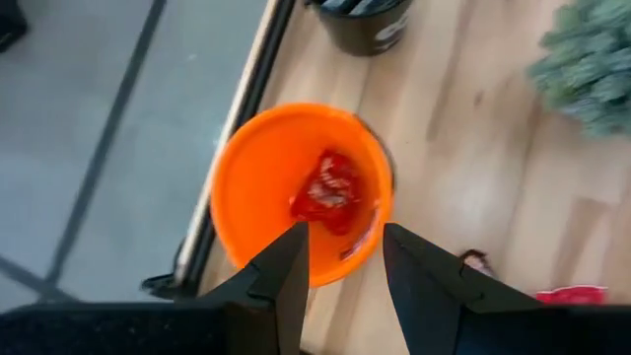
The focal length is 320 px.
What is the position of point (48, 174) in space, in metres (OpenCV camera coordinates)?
(-1.347, -0.033, 1.579)

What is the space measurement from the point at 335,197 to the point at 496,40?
284 mm

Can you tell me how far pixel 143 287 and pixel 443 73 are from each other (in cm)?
48.1

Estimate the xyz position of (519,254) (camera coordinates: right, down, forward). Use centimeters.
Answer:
(23.2, 8.6, 36.7)

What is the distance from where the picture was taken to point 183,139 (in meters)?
1.43

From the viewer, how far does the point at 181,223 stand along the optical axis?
54.44 inches

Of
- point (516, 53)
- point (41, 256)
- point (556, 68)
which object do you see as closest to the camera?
point (556, 68)

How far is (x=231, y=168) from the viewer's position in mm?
317

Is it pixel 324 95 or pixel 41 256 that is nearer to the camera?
pixel 324 95

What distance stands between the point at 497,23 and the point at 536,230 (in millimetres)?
261

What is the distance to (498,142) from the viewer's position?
0.39 meters

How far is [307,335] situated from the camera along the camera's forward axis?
405 mm

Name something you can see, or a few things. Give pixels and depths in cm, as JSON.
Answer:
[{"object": "red candy", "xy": [328, 191], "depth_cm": 38.4}]

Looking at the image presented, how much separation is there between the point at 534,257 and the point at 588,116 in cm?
16.7

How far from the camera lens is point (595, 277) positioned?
0.35 meters

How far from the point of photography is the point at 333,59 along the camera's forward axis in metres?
0.44

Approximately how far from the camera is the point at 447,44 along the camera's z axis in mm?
411
